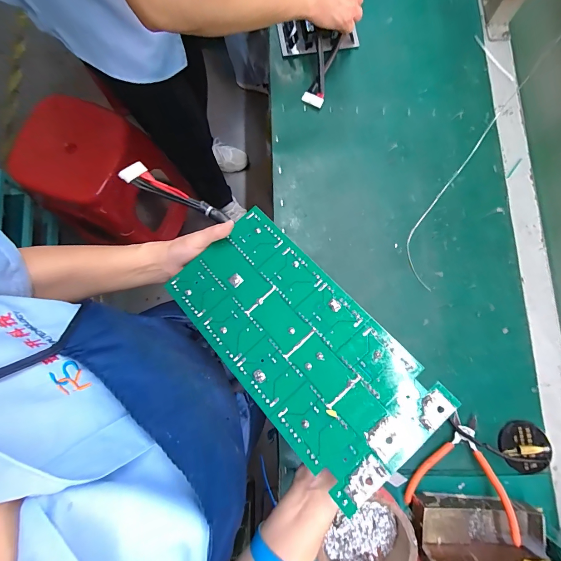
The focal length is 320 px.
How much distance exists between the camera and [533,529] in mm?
431

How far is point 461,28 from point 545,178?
1.031 feet

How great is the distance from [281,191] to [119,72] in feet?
1.336

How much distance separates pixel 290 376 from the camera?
314 mm

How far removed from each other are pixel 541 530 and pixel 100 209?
1.048 metres

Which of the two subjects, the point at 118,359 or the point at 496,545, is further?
the point at 496,545

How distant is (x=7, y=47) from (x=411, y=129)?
161.2 cm

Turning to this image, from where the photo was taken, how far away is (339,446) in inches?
11.40

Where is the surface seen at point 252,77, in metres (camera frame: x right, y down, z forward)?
(-0.108, -0.788, 1.244)

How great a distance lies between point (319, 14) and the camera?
0.454 m

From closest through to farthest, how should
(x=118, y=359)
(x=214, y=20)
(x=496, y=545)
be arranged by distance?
(x=118, y=359) < (x=214, y=20) < (x=496, y=545)

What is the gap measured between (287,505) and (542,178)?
0.671 m

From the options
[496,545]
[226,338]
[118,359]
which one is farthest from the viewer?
[496,545]

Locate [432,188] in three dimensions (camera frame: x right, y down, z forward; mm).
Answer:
(252, -153, 531)

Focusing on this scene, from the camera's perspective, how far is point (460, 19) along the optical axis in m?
0.591

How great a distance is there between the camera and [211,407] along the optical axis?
289 mm

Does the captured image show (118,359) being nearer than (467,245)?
Yes

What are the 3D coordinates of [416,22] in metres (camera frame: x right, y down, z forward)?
(0.256, -0.486, 0.601)

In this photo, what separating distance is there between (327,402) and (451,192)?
1.392 ft

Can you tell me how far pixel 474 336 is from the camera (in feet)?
1.637

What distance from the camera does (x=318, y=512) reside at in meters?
0.311

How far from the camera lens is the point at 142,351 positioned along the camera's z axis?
0.259 m

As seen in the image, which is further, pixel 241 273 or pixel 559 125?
pixel 559 125
